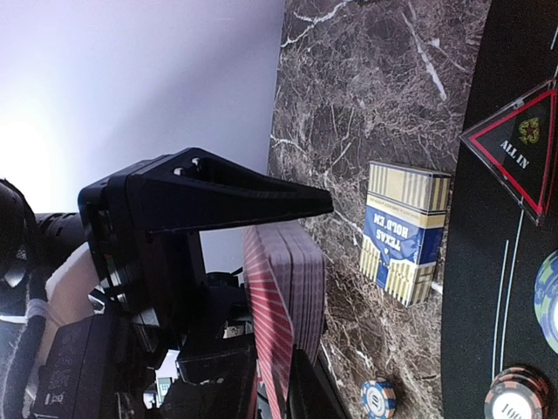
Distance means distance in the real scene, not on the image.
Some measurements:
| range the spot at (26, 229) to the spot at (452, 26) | 27.6cm |
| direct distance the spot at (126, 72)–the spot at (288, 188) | 46.7cm |
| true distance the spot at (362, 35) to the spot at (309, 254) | 23.9cm |
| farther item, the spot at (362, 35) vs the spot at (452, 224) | the spot at (362, 35) |
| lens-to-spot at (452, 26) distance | 14.1cm |
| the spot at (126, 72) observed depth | 44.4cm |
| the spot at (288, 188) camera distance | 13.1cm |
